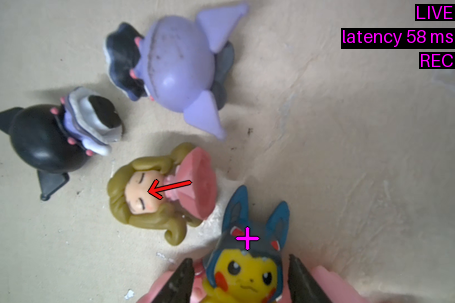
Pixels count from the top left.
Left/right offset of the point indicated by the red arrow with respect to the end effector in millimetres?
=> Left 42 mm
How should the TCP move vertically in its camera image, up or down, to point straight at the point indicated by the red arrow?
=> Up
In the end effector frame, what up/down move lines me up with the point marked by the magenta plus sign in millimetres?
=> Up 19 mm
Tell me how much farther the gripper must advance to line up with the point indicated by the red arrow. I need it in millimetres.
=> 13 mm
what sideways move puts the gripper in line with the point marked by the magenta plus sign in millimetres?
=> Right 4 mm
